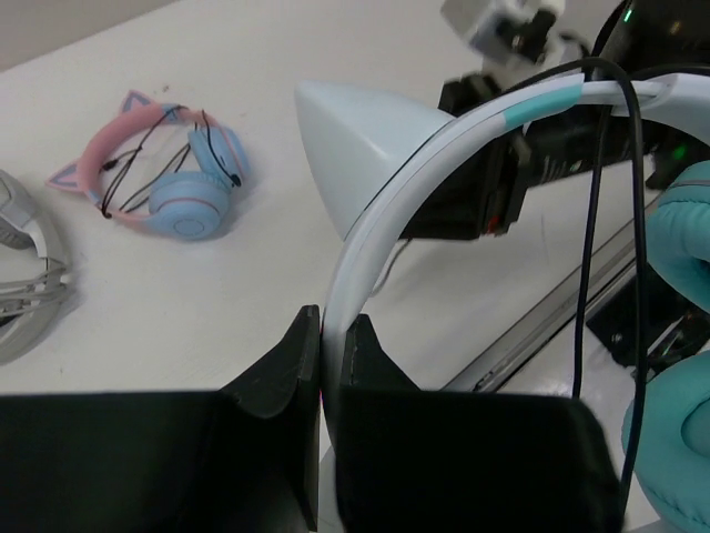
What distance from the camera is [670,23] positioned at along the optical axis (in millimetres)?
211

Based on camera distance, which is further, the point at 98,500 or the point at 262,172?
the point at 262,172

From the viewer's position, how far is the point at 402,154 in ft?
0.40

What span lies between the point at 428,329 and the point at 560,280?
194mm

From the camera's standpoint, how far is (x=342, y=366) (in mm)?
94

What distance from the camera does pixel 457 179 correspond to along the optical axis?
0.28 m

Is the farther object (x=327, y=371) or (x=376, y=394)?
(x=327, y=371)

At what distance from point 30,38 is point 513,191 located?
67.8 cm

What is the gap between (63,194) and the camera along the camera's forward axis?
0.54 m

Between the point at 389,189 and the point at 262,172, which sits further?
the point at 262,172

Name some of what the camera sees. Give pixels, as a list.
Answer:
- cups (677, 222)

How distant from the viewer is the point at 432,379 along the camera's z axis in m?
0.50

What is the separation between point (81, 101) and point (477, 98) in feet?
1.87

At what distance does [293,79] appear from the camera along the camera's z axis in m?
0.64

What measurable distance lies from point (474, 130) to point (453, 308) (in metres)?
0.44

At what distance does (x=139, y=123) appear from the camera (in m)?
0.56

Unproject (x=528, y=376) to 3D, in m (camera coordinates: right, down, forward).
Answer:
(0.205, 0.126, 0.512)

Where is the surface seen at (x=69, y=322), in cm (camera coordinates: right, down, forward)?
(-32.0, 5.8, 48.4)
